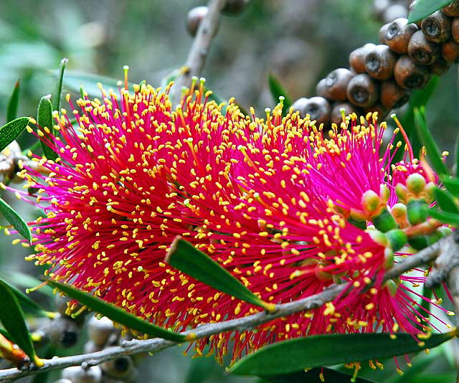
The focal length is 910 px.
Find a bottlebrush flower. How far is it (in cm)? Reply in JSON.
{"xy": [219, 213], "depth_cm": 17.1}
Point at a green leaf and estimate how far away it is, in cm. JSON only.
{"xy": [330, 351], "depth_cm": 14.9}
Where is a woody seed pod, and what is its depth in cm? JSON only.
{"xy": [410, 73], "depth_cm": 19.2}
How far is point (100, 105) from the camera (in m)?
0.185
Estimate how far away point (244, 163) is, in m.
0.172
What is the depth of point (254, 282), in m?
0.166
